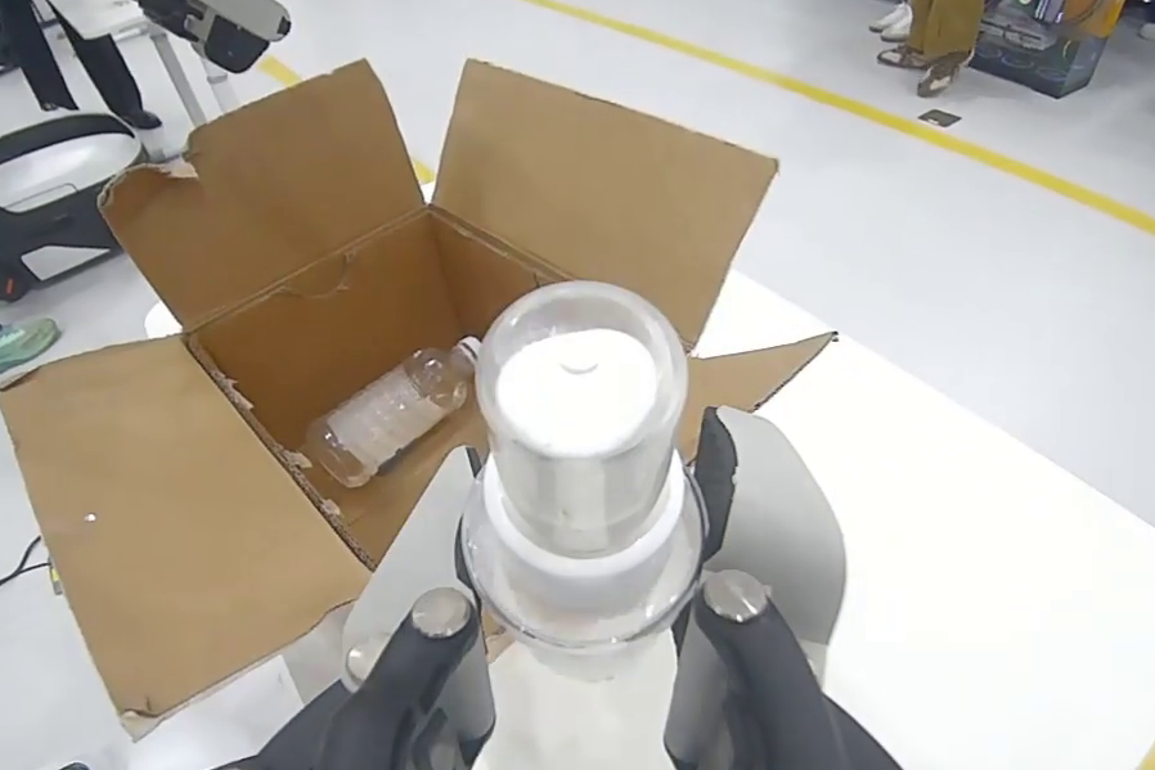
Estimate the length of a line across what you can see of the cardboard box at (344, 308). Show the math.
Actual size ~ 42.3 cm
Endpoints: (42, 532), (617, 107)
Size in the image = sqrt((617 - 42)**2 + (532 - 107)**2) = 715 px
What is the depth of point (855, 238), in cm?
176.7
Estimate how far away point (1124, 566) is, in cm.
45.0
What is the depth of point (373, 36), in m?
3.037
